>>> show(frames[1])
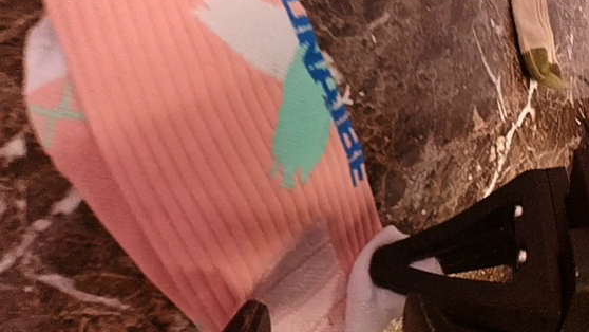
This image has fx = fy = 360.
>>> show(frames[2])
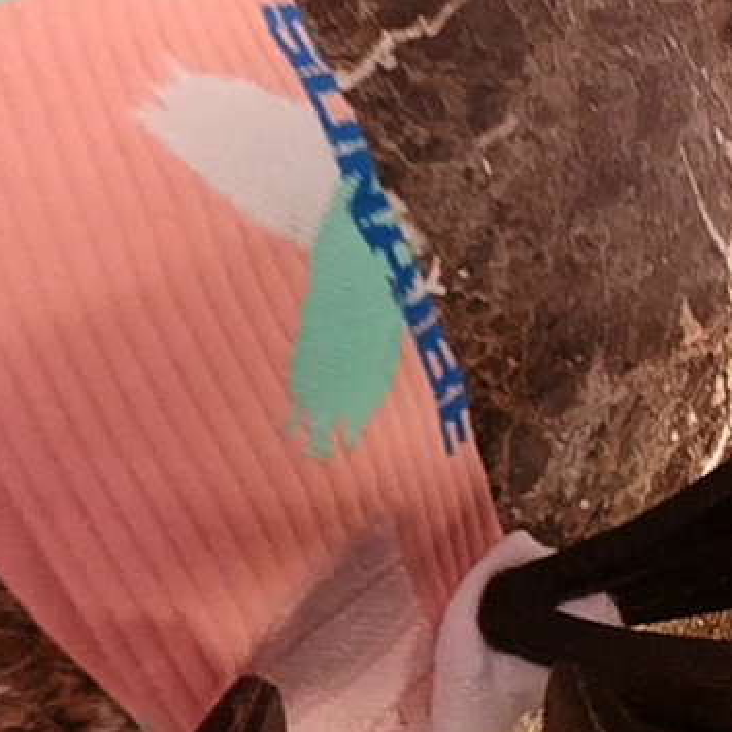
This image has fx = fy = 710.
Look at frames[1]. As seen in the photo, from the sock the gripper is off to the right.
